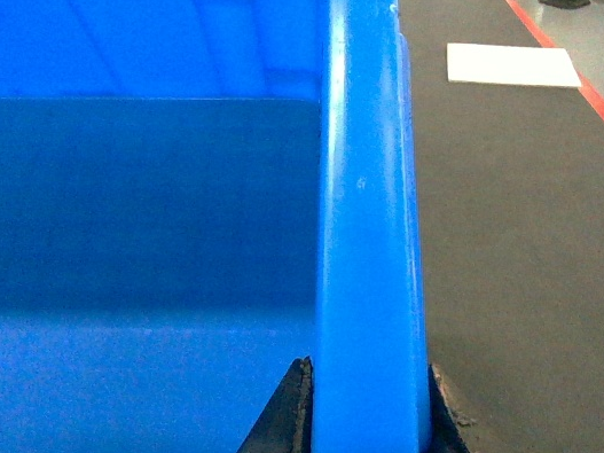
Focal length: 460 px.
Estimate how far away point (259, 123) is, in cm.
27.8
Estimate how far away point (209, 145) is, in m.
0.276
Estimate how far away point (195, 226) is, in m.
0.261
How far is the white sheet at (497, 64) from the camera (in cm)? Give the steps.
Physical span ≈ 22.8 cm
Opposite edges: (447, 62), (574, 69)
Span in pixels = √((574 − 447)² + (69 − 62)²) = 127 px
Distance from the camera = focal length × physical span / span in pixels = 460 × 22.8 / 127 = 82.6 cm
